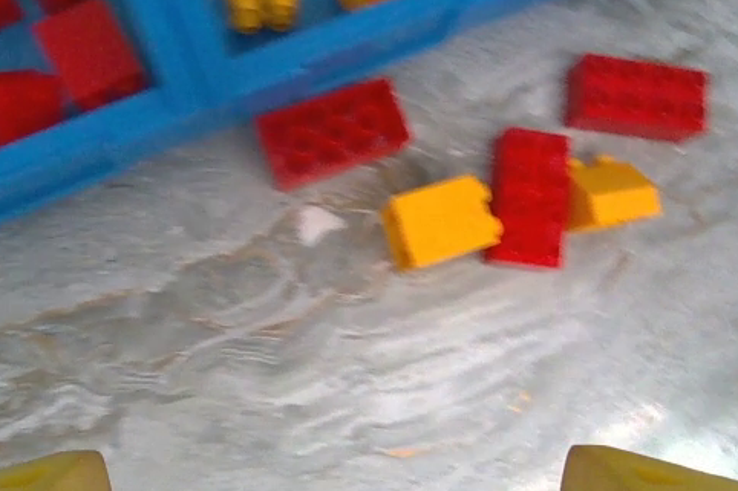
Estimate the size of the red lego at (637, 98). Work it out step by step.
True span: about 6.4 cm
Edges: (568, 88), (705, 109)
Span in the image = sqrt((705 - 568)^2 + (109 - 88)^2) = 139 px
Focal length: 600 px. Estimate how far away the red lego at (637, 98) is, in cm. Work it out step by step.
Distance from the camera = focal length * true span / span in the image = 600 * 6.4 / 139 = 27.6 cm
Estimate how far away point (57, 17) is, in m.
0.250
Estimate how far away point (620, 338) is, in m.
0.290
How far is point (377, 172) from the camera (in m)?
0.290
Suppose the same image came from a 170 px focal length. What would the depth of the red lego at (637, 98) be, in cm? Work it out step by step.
Distance from the camera = focal length * true span / span in the image = 170 * 6.4 / 139 = 7.8 cm
